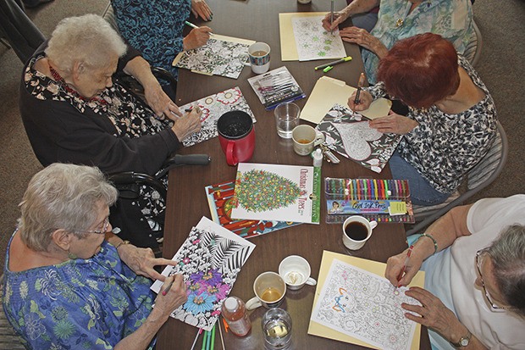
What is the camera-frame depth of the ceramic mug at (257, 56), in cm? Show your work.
Edges: (258, 41), (258, 74)
Actual size parallel to the image plane ~ 17.5 cm
Apparent size = 74 - 41 = 33 px
Focal length ~ 380 px
Depth = focal length * actual size / apparent size = 380 * 17.5 / 33 = 201.5 cm
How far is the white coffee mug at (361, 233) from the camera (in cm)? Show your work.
Edges: (342, 224), (377, 224)
Actual size parallel to the image plane ~ 13.4 cm
Apparent size = 377 - 342 = 35 px
Depth = focal length * actual size / apparent size = 380 * 13.4 / 35 = 145.5 cm
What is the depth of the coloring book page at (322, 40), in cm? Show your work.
Edges: (295, 42), (342, 42)
Actual size parallel to the image plane ~ 27.3 cm
Apparent size = 342 - 295 = 47 px
Depth = focal length * actual size / apparent size = 380 * 27.3 / 47 = 220.7 cm
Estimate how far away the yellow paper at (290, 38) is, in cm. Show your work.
Edges: (297, 12), (297, 60)
Actual size parallel to the image plane ~ 28.2 cm
Apparent size = 60 - 12 = 48 px
Depth = focal length * actual size / apparent size = 380 * 28.2 / 48 = 223.2 cm
